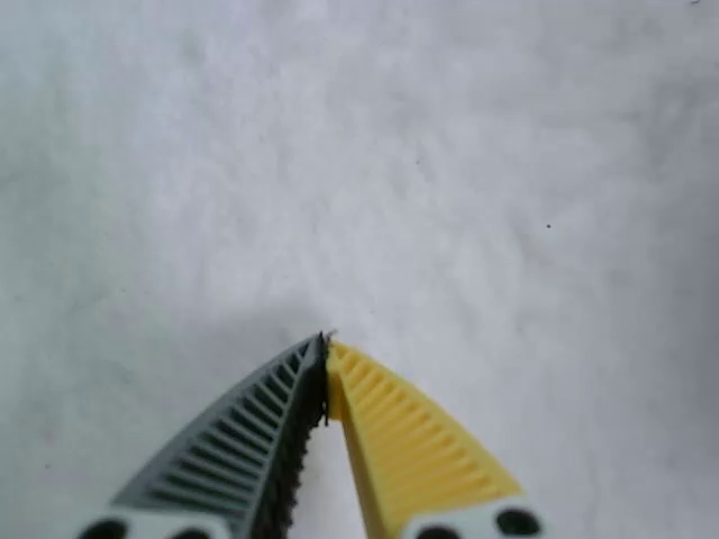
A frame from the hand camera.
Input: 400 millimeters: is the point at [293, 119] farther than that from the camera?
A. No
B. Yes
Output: A.
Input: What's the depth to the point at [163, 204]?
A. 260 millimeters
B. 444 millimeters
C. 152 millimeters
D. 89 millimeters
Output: C.
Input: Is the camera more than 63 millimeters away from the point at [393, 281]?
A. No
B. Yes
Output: B.
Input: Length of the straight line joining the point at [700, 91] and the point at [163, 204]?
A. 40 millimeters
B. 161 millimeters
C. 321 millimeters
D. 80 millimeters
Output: B.
